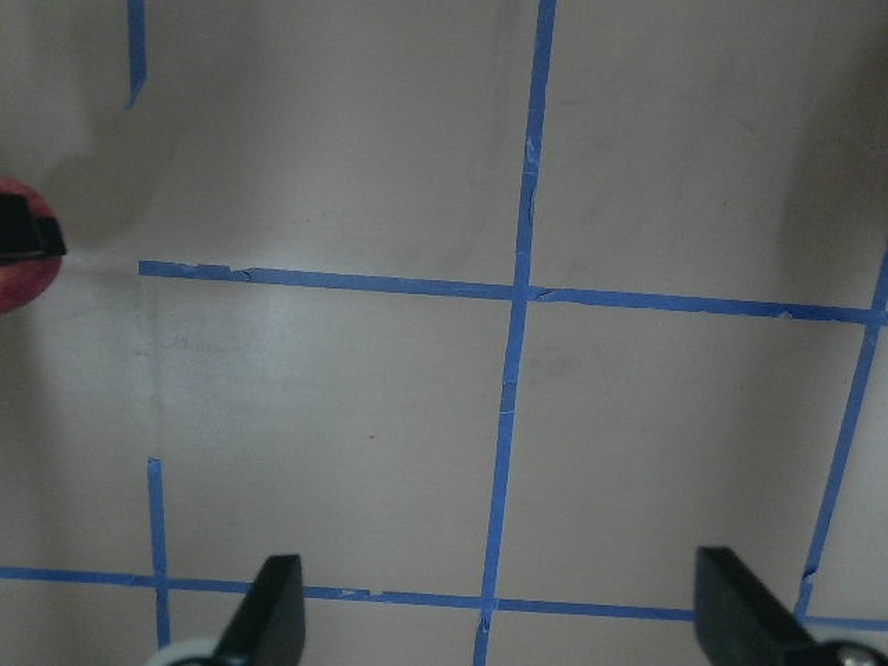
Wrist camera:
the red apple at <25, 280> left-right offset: left 22.9 centimetres
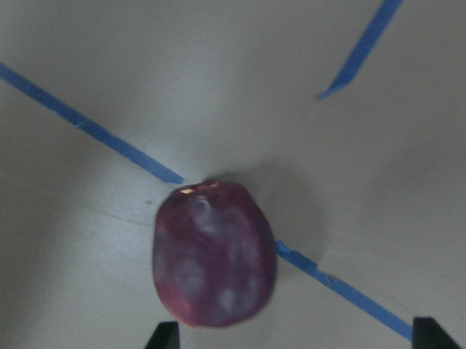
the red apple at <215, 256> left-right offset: left 4.0 centimetres
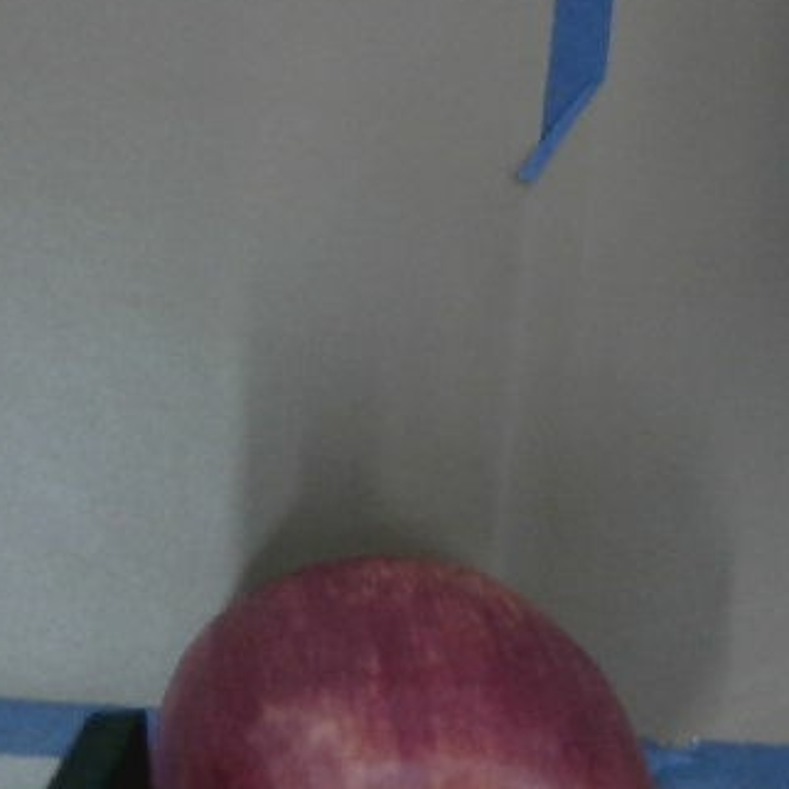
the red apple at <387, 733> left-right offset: left 1.4 centimetres
